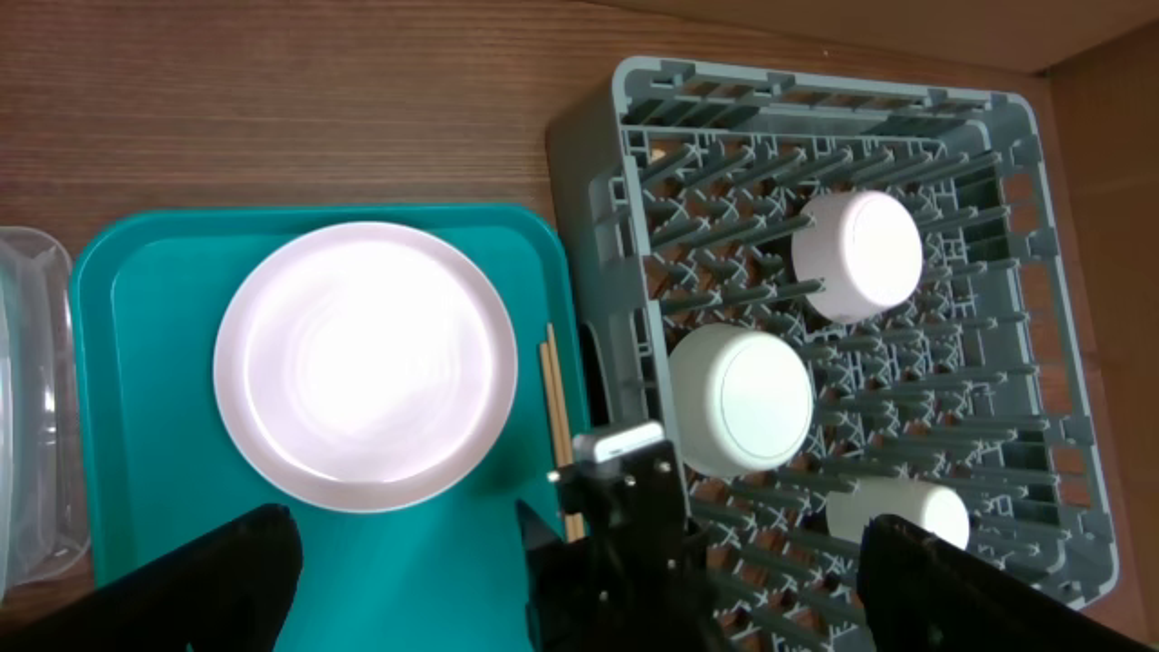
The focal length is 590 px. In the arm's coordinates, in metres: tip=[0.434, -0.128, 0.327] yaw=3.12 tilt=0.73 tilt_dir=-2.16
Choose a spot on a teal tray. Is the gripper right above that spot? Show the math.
Teal tray: at (411, 585)
Spot straight below the gripper: (364, 439)
Offset right in the image ≈ 0.036 m
Offset up in the image ≈ -0.097 m
Image right, in the arm's axes = (cos(yaw), sin(yaw)) = (cos(3.12), sin(3.12)) = (-1.000, 0.022)
Image up, in the arm's axes = (-sin(yaw), cos(yaw)) = (-0.022, -1.000)
Move = offset right × image right + offset up × image up = 0.036 × (-1.000, 0.022) + (-0.097) × (-0.022, -1.000) = (-0.034, 0.098) m
New position = tip + move = (0.434, -0.128) + (-0.034, 0.098) = (0.400, -0.030) m
Length of the move = √((-0.034)² + 0.098²) = 0.104 m
Lined up (within 0.02 m)? 0.104 ≥ 0.02, so no
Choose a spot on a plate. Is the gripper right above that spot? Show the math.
Plate: at (364, 352)
Spot straight below the gripper: (364, 439)
Offset right in the image ≈ -0.003 m
Offset up in the image ≈ 0.057 m
Image right, in the arm's axes = (cos(yaw), sin(yaw)) = (cos(3.12), sin(3.12)) = (-1.000, 0.022)
Image up, in the arm's axes = (-sin(yaw), cos(yaw)) = (-0.022, -1.000)
Move = offset right × image right + offset up × image up = -0.003 × (-1.000, 0.022) + 0.057 × (-0.022, -1.000) = (0.002, -0.057) m
New position = tip + move = (0.434, -0.128) + (0.002, -0.057) = (0.436, -0.185) m
Length of the move = √(0.002² + (-0.057)²) = 0.057 m
Lined up (within 0.02 m)? 0.057 ≥ 0.02, so no
